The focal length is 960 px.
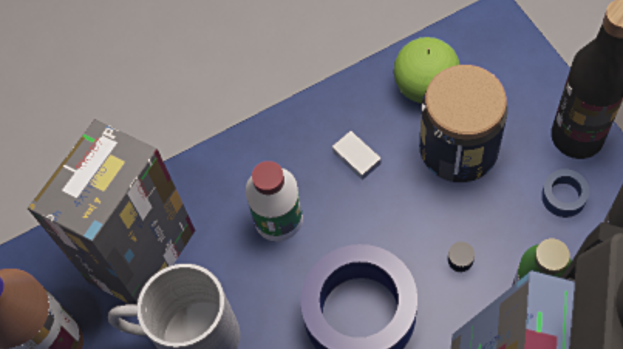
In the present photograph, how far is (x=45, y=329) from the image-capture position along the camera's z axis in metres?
0.878

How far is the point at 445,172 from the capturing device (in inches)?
39.32

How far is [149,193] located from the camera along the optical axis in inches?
34.45

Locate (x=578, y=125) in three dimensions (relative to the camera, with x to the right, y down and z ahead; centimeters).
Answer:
(27.4, -5.0, 96.0)

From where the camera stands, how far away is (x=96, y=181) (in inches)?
33.06

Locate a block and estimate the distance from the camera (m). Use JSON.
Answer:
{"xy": [356, 155], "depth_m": 1.026}

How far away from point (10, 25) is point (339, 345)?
140.8cm

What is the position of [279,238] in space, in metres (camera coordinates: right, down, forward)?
(-0.032, 0.066, 0.998)

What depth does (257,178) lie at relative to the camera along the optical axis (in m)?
0.921

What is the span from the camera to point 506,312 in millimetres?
647

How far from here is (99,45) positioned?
79.74 inches

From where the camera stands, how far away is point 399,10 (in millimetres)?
2016
